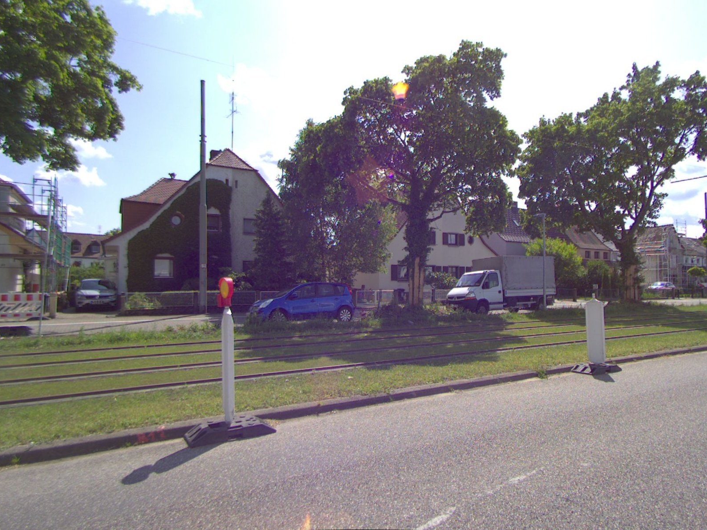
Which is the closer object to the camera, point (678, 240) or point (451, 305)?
point (451, 305)

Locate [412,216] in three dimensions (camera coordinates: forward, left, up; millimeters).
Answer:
(18038, -2468, 1939)

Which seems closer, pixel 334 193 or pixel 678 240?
pixel 334 193

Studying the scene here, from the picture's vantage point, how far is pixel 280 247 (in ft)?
82.5

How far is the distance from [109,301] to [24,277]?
8080 millimetres

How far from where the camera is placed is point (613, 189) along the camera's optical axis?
2530cm

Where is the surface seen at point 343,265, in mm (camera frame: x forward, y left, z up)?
(29371, 669, -36)

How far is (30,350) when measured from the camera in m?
9.42

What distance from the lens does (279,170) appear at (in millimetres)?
25170

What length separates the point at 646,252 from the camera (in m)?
62.1

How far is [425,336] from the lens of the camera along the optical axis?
38.2ft

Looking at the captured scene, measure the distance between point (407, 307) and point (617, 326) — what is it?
7465 mm

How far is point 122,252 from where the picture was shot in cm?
2522

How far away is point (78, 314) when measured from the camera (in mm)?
18934

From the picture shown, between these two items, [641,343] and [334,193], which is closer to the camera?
[641,343]

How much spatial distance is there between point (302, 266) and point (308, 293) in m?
9.46

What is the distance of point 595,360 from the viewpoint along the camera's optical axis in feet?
24.2

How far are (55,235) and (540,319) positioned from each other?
90.9 feet

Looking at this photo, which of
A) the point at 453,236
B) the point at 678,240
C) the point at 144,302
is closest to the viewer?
the point at 144,302

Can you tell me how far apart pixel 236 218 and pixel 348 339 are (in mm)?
19465

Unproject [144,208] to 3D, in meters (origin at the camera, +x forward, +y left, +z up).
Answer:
(27.31, 12.90, 3.36)

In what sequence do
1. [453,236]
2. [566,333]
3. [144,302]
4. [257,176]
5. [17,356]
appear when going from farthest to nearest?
1. [453,236]
2. [257,176]
3. [144,302]
4. [566,333]
5. [17,356]

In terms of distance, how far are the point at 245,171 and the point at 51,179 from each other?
34.3 ft
